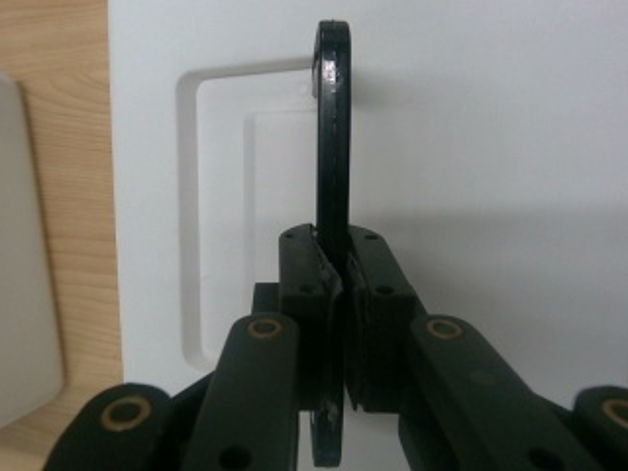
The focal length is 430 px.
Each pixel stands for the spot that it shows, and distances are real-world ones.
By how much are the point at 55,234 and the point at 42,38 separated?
125 mm

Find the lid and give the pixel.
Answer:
[487, 197]

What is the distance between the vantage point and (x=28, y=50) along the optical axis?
0.867ft

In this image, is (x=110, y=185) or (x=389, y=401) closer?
(x=389, y=401)

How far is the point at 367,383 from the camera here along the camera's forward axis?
7.5cm

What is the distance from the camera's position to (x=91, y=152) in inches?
10.03

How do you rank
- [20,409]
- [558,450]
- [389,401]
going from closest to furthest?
[558,450] < [389,401] < [20,409]

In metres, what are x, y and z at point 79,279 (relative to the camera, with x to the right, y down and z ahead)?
(-0.152, 0.029, 0.268)

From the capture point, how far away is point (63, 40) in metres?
0.254

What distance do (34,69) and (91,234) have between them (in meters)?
0.114

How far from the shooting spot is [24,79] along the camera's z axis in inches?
10.53

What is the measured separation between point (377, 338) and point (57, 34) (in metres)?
0.286

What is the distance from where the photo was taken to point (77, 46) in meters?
0.251

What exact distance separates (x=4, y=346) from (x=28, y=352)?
0.016 metres

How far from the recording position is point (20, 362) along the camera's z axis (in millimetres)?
245

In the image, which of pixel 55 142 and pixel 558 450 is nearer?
pixel 558 450

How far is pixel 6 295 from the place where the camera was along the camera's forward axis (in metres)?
0.240

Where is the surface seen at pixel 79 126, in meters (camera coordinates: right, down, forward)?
(-0.145, -0.068, 0.256)
